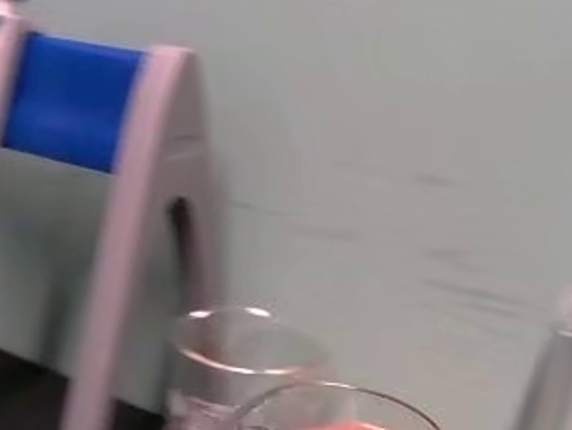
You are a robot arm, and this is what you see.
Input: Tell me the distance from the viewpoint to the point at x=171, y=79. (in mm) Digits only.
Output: 382
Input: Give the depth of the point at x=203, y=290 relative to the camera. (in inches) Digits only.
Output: 18.2
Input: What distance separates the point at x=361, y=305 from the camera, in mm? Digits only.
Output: 460
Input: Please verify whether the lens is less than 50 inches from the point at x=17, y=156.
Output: Yes
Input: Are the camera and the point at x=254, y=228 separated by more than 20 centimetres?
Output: Yes
